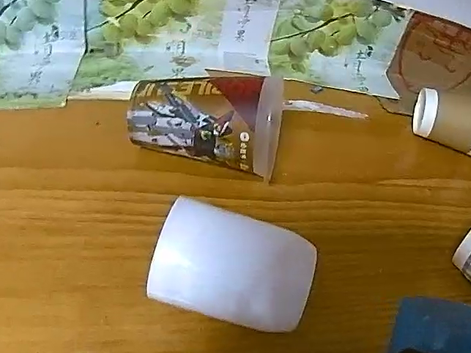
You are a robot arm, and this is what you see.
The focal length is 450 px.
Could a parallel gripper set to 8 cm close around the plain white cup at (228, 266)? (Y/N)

Y

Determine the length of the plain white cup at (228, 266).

8.9 cm

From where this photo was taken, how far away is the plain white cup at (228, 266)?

24.6 cm

